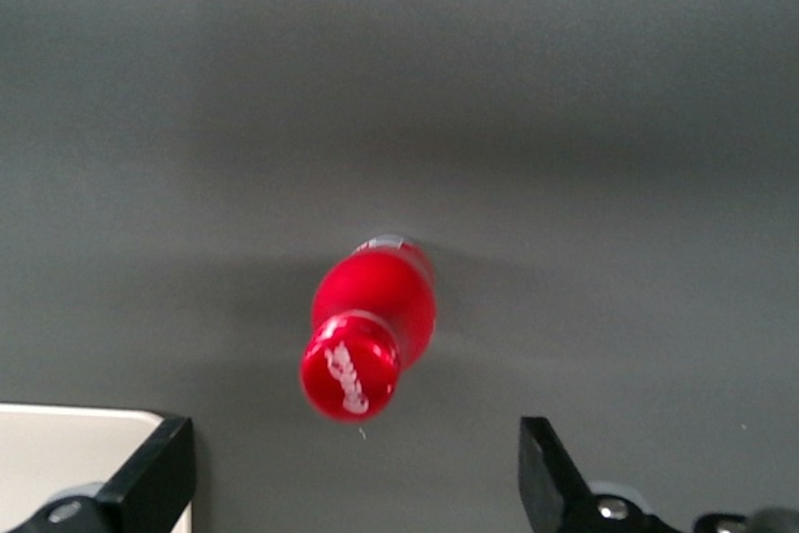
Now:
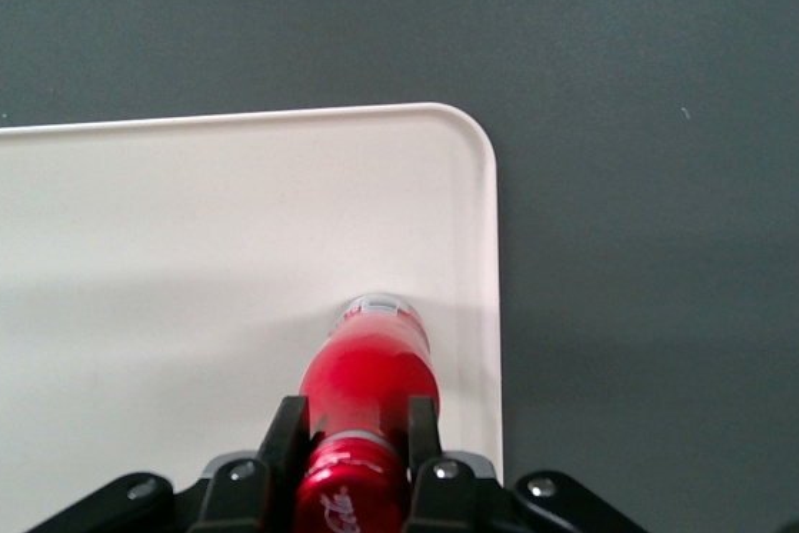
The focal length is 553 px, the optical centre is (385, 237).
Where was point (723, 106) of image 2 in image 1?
[397, 433]
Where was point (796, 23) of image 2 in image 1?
[460, 371]
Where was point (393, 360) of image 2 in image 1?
moved
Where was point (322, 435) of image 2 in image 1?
moved
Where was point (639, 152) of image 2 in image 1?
[323, 464]
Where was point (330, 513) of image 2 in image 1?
moved
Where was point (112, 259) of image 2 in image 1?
out of view
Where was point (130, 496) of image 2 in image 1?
on the gripper
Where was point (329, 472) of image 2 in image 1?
moved
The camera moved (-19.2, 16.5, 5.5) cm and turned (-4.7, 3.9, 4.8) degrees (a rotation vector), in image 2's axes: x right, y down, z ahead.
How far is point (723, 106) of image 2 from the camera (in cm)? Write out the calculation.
Same point in image 1: (397, 433)
Lens distortion: small
With the camera's turn undone = (397, 433) rotated by (4.7, -3.9, -4.8) degrees = (374, 383)
Parallax in x = 374 − 723 = -349 px
Pixels from centre = 374 − 385 = -11 px
Depth = (focal length × move right − pixels from centre × move ahead) ÷ parallax = (553 × (-19.2) − (-11) × 5.5) ÷ (-349) = (-10617.6 − (-60.5)) ÷ (-349) = -10557.1 ÷ (-349) = 30.2 cm
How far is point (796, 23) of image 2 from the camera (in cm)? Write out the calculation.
Same point in image 1: (460, 371)
Lens distortion: small
With the camera's turn undone = (460, 371) rotated by (4.7, -3.9, -4.8) degrees = (430, 318)
Parallax in x = 430 − 796 = -366 px
Pixels from centre = 430 − 385 = 45 px
Depth = (focal length × move right − pixels from centre × move ahead) ÷ parallax = (553 × (-19.2) − 45 × 5.5) ÷ (-366) = (-10617.6 − 247.5) ÷ (-366) = -10865.1 ÷ (-366) = 29.7 cm
